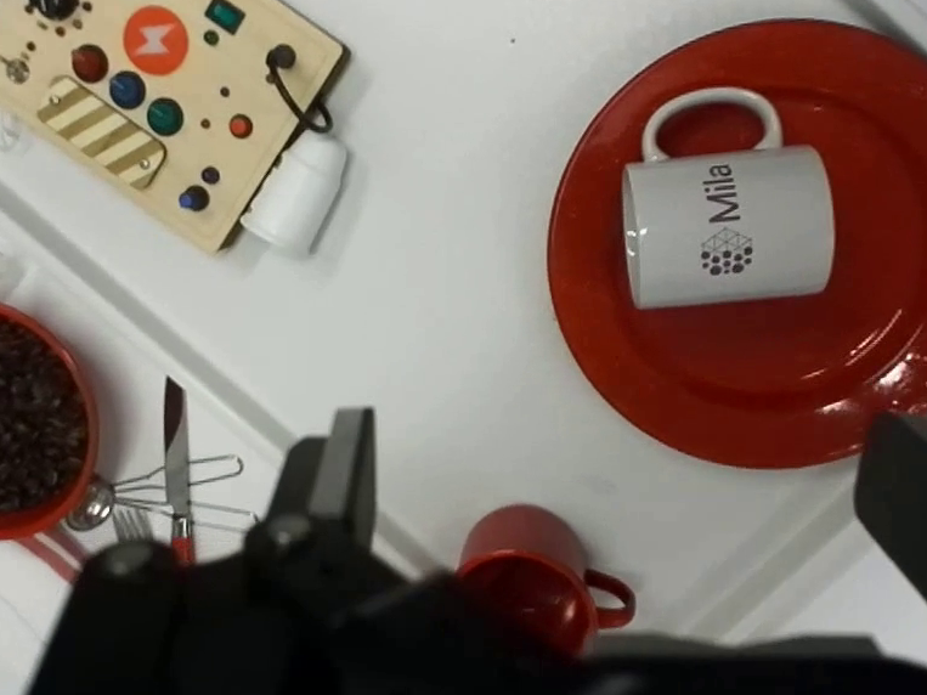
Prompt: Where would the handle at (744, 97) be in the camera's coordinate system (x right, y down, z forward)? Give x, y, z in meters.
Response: [0.167, -0.136, 0.498]

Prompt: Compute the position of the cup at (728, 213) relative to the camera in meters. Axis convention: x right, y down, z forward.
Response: [0.144, -0.065, 0.452]

